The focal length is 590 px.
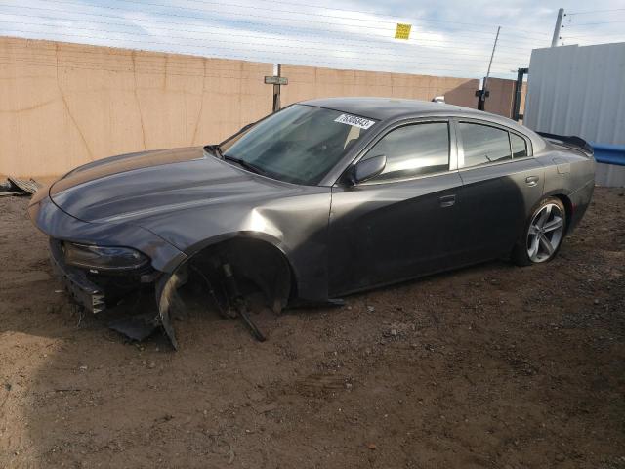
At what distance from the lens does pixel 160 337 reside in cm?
362

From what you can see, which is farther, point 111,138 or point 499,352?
point 111,138

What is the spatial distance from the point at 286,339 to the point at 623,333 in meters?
2.35

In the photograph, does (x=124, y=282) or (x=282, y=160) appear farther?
(x=282, y=160)

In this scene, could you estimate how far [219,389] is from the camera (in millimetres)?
3195

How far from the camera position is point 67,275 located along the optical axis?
338 centimetres

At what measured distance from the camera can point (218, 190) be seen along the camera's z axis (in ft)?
12.3

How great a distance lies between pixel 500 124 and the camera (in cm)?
492

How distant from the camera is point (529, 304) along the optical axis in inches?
180

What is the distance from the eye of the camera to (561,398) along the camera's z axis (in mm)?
3309

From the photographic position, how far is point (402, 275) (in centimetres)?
434

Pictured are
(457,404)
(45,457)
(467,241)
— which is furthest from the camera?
(467,241)

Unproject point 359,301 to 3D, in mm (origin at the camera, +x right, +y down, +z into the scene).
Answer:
(350, 494, 4359)

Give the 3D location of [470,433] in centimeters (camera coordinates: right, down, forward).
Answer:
(79, 100, 296)

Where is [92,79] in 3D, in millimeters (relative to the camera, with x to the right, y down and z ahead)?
(-3254, -2287, 8727)

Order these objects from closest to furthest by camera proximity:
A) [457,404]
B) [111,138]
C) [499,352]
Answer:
[457,404]
[499,352]
[111,138]

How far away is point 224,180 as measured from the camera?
12.9 ft

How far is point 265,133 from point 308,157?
0.66m

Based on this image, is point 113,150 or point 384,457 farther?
point 113,150

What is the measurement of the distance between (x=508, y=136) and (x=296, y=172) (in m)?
2.02

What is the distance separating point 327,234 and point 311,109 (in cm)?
134

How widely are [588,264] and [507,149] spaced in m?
1.44

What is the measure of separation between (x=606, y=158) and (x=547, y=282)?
385 cm
